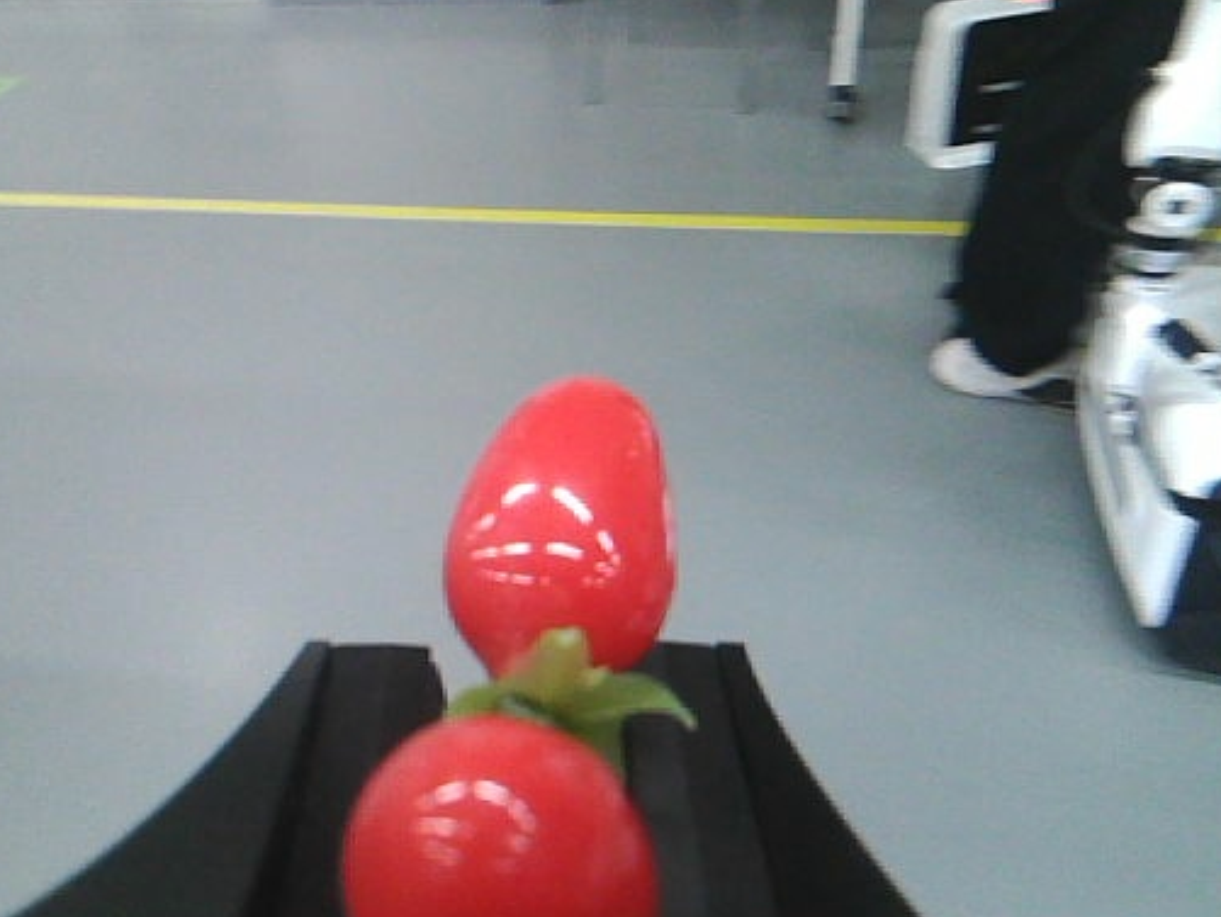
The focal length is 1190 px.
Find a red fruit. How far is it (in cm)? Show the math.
Position in the image: (497, 850)
Edges: (344, 886), (655, 886)
Size in pixels = 655 - 344 = 311 px
Real size ≈ 2.1 cm
Depth = focal length · real size / size in pixels = 1190 · 2.1 / 311 = 8.0 cm
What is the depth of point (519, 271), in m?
2.336
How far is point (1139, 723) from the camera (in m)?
1.329
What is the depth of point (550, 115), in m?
2.998
